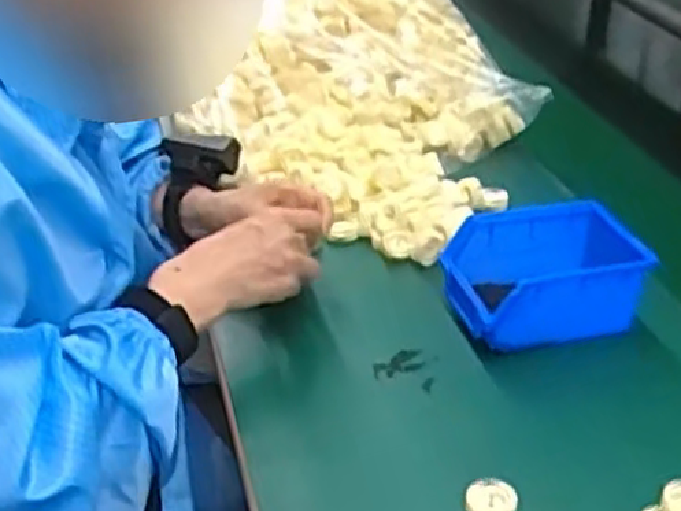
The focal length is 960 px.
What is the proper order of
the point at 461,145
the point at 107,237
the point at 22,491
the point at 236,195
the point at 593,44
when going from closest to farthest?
the point at 22,491 → the point at 107,237 → the point at 236,195 → the point at 461,145 → the point at 593,44

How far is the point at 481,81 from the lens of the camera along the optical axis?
1094mm

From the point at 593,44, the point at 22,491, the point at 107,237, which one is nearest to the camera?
the point at 22,491

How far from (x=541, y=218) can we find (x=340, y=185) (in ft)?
0.685

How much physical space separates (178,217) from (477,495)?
41.3 cm

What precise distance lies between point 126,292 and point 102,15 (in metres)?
0.646

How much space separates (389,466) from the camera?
64.4 centimetres

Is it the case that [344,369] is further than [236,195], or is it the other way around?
[236,195]

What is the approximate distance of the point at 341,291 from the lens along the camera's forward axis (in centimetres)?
84.0

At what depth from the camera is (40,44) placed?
1257mm

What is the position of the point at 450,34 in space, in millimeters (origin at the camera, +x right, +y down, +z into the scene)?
(133, -266, 1173)

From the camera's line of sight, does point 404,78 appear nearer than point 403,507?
No

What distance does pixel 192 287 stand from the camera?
27.75 inches

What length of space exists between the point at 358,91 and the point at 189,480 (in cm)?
44.8

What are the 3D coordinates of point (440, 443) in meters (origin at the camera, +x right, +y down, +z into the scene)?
(0.069, 0.129, 0.657)

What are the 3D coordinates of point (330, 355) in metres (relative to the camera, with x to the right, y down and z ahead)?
(-0.007, 0.078, 0.754)

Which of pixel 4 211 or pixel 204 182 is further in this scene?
pixel 204 182

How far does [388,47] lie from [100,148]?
1.516ft

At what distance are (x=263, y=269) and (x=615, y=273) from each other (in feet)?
0.885

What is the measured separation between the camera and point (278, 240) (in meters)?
0.716

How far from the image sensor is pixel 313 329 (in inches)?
30.77

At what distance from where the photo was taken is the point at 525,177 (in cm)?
114.1

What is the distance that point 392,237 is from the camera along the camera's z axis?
2.844ft
